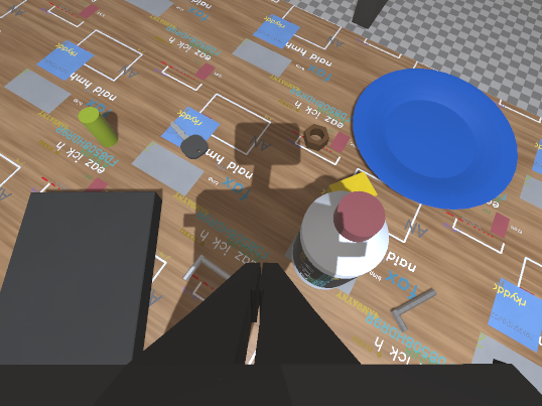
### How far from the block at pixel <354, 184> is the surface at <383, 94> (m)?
Estimated: 0.138 metres.

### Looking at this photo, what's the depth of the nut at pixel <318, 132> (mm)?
Looks like 362 millimetres.

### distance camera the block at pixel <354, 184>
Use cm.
Looks like 32.4 centimetres.

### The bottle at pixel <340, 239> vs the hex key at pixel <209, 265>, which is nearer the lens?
The bottle is closer to the camera.

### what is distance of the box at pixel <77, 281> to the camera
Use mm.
279 millimetres from the camera.

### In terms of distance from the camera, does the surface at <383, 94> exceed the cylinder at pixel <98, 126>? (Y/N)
Y

